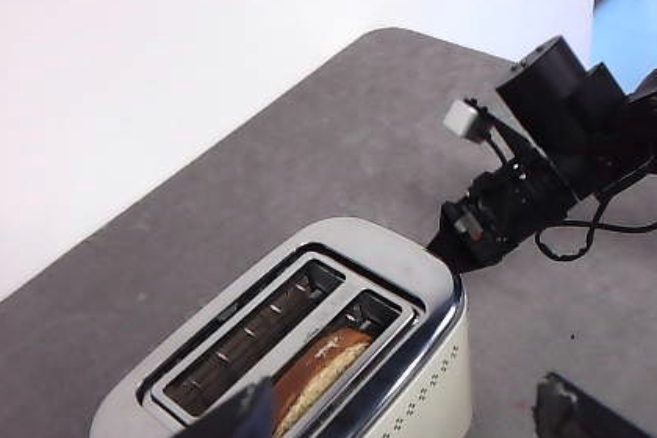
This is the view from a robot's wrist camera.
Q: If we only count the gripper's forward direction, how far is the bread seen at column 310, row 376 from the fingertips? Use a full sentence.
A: Projected onto the approach axis, the distance from the fingertips to the bread seen at column 310, row 376 comes to 11.1 in.
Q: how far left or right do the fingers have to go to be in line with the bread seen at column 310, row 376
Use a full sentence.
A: The left/right gap between the gripper fingers and the bread seen at column 310, row 376 measures 2.4 in left.
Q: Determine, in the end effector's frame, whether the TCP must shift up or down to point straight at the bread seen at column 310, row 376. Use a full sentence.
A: In the gripper's own frame, the vertical direction toward the bread seen at column 310, row 376 is down.
